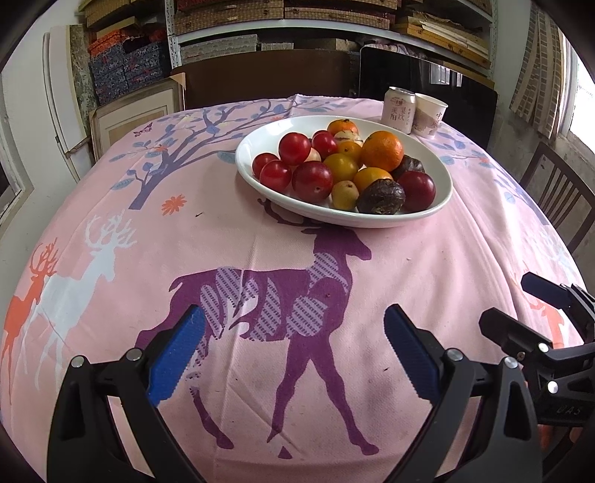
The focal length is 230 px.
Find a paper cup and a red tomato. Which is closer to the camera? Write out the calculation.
Paper cup: at (430, 109), depth ≈ 32.3 cm
Red tomato: at (312, 178), depth ≈ 19.2 cm
Comparison: 19.2 < 32.3
Closer: red tomato
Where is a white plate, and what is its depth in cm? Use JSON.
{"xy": [263, 139], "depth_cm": 28.1}
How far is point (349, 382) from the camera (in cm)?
12.1
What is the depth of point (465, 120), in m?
0.954
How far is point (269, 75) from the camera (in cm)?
87.9
